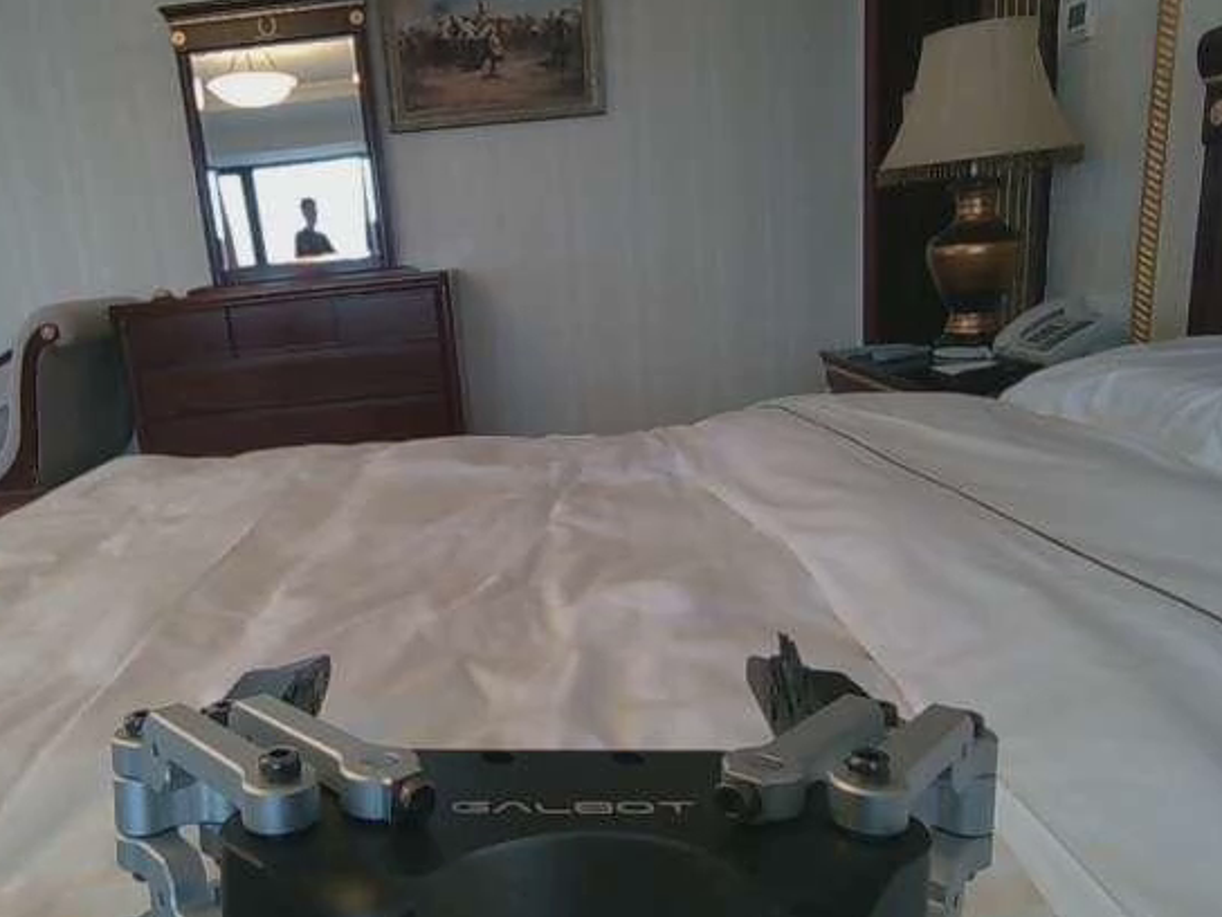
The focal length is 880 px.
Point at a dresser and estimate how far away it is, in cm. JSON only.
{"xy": [333, 358], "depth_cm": 300.6}
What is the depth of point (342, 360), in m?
3.007
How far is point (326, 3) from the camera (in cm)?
312.7
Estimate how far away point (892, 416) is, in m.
1.167
